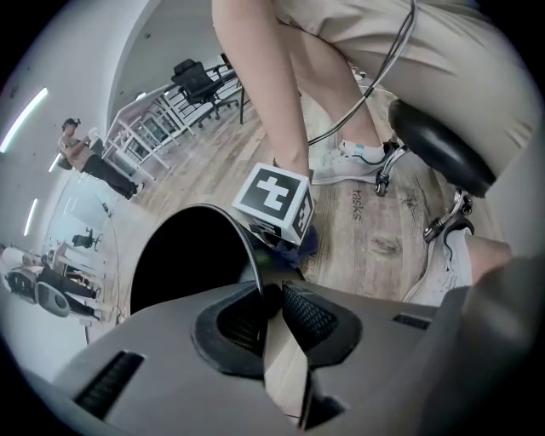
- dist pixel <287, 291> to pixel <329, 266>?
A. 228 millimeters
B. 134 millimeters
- A.
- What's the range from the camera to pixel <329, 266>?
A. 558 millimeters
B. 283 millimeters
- B.
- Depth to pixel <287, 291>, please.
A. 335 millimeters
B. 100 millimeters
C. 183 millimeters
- B.
